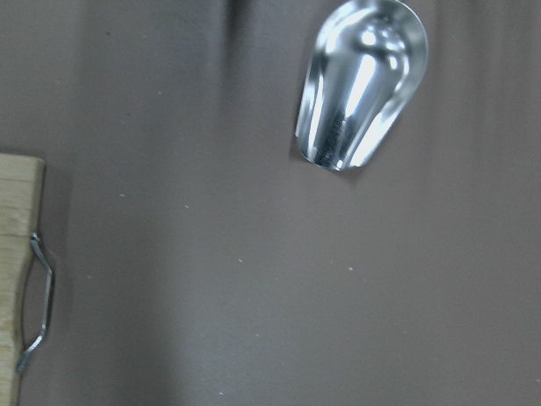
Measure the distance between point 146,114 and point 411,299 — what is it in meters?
0.297

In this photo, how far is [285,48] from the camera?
1.215ft

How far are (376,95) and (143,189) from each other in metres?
0.220

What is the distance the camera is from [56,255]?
0.342 meters

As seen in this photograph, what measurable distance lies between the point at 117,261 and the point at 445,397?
0.330 metres

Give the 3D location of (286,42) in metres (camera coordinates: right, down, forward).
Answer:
(0.015, -0.147, 0.370)

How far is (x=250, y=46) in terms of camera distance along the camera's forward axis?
1.201 ft

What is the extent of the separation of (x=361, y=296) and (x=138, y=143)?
245mm

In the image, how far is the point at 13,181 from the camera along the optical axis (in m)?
0.323

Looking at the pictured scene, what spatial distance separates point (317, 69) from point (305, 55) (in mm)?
27

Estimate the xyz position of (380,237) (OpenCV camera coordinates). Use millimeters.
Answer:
(103, 32, 381)

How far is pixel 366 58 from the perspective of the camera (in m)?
0.351

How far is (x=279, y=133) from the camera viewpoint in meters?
0.369

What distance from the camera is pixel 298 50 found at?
0.372 metres

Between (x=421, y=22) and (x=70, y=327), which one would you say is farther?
(x=421, y=22)

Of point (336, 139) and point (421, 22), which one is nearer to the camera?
point (336, 139)

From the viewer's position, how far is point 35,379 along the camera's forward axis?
33.9 cm

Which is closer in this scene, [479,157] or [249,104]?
[249,104]

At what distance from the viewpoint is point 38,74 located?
34.2cm

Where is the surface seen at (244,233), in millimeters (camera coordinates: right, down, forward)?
(-23, 27, 364)

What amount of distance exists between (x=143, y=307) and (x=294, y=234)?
147 mm
